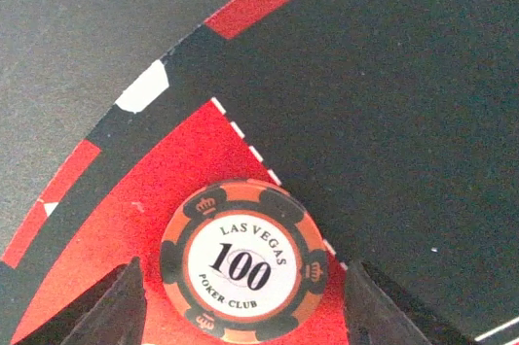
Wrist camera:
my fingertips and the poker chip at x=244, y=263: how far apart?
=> 9mm
